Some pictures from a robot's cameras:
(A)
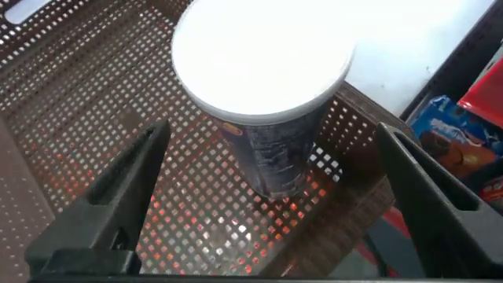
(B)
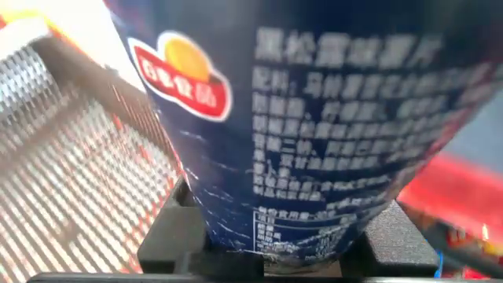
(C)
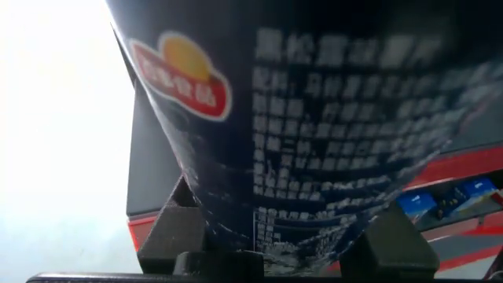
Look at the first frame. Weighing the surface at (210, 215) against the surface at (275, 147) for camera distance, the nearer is the surface at (275, 147).
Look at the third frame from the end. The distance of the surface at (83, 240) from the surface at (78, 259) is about 6 millimetres.
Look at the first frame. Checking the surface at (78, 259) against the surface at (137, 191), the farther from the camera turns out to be the surface at (137, 191).
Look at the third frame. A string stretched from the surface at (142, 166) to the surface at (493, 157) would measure 535 millimetres.
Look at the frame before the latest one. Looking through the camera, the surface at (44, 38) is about 397 millimetres away.
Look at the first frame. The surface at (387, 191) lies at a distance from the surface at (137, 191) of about 181 millimetres.
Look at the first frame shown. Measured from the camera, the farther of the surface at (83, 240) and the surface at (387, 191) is the surface at (387, 191).
